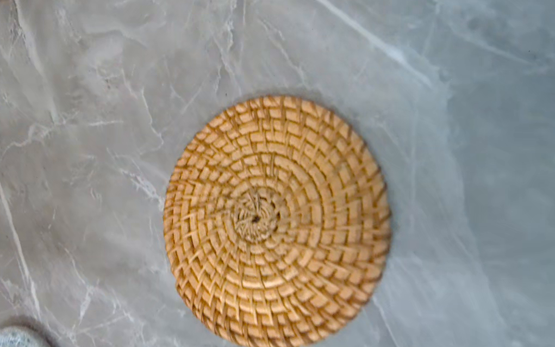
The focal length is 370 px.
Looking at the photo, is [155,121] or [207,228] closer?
[207,228]

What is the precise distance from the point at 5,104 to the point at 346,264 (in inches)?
10.59

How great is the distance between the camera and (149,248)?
19.1 centimetres

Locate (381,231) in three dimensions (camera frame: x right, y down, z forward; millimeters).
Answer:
(39, 21, 150)

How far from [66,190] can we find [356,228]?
7.06 inches

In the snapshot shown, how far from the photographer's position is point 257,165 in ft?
0.569

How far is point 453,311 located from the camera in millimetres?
144

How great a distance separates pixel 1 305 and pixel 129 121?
0.155m

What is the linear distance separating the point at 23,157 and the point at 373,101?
23.3cm

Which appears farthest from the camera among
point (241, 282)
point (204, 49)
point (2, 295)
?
point (2, 295)

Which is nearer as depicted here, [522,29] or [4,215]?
[522,29]

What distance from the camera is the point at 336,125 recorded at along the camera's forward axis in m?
0.163

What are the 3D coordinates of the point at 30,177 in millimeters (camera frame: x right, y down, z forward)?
(-173, 2, 231)

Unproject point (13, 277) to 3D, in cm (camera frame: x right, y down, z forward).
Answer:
(-18.2, 6.7, 22.3)

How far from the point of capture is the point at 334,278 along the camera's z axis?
15.4 centimetres

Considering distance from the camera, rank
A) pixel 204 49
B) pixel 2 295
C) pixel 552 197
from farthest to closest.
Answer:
pixel 2 295
pixel 204 49
pixel 552 197

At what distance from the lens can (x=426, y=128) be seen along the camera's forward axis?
0.157m

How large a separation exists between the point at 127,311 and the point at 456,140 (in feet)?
0.571

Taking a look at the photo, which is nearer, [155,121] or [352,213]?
[352,213]

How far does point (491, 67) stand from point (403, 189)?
0.052 metres

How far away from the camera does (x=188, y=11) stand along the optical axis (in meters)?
0.206

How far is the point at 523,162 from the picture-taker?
14.6 cm

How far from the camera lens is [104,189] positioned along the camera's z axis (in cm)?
20.7
